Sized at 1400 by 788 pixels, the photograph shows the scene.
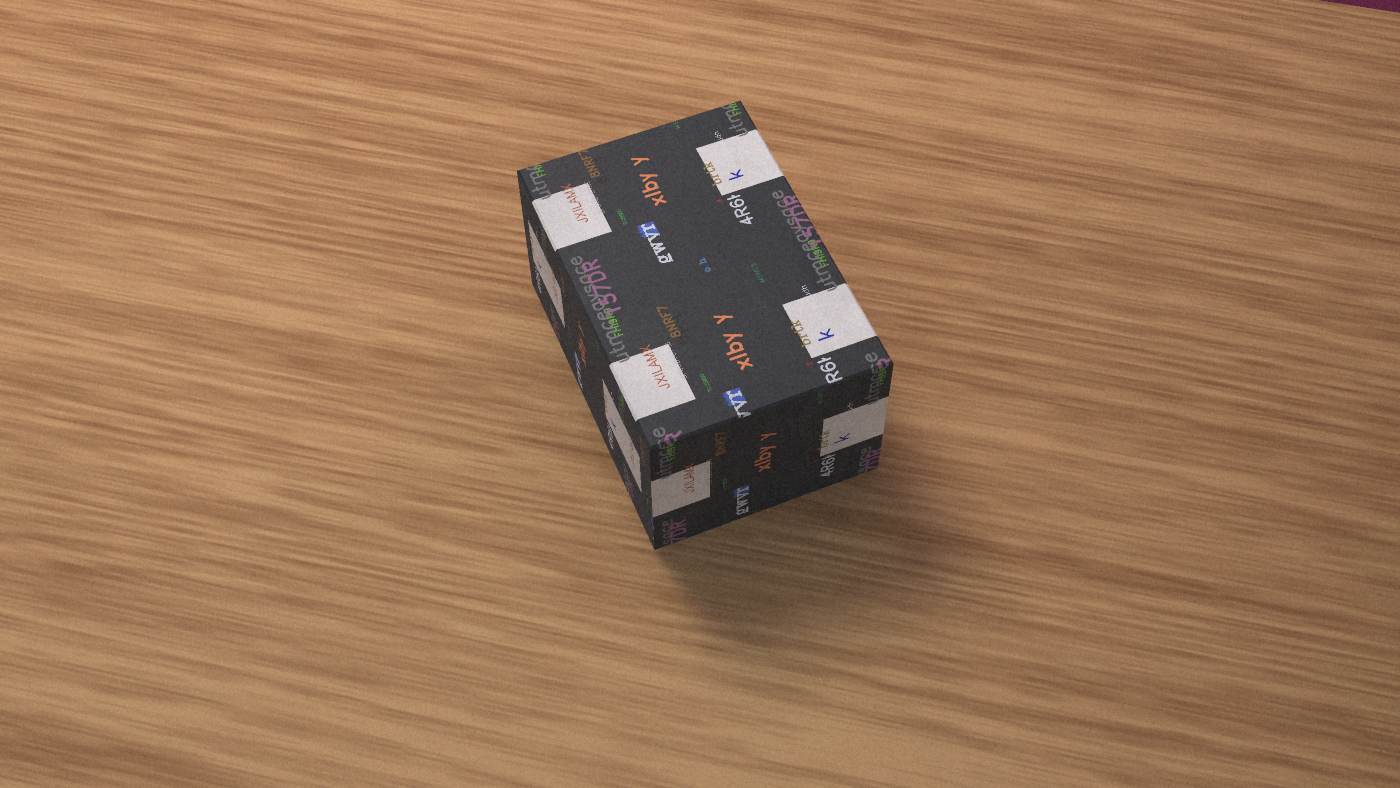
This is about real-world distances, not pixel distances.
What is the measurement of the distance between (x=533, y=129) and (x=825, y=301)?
17.5 cm

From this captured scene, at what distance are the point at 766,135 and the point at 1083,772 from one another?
26.8 centimetres

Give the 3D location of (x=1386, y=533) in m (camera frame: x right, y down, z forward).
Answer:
(0.222, 0.045, 0.573)

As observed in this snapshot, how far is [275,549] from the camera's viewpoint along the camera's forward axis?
1.873 feet

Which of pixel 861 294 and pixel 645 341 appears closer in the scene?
pixel 645 341

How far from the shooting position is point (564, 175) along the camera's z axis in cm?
57.6

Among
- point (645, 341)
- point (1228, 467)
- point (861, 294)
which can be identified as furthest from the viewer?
point (861, 294)

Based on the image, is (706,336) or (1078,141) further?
(1078,141)

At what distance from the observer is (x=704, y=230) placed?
0.563 meters

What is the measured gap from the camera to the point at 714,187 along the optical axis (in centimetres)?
57.3

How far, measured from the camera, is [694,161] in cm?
57.9

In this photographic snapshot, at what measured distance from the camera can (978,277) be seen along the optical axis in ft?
2.069

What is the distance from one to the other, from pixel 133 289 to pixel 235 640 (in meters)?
0.148

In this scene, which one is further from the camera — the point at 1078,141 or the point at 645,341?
the point at 1078,141

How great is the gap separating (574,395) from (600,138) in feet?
0.381

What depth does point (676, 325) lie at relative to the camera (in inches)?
21.36

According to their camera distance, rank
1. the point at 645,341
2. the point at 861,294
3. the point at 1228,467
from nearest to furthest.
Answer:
1. the point at 645,341
2. the point at 1228,467
3. the point at 861,294

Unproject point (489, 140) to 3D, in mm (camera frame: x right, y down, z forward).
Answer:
(-79, -95, 667)

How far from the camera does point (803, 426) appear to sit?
544 mm

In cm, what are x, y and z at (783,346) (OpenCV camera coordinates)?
(2.5, -1.4, 53.8)

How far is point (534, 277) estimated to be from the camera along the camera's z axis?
61.9 centimetres

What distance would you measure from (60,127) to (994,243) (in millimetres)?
353

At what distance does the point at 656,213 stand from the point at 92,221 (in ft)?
0.728
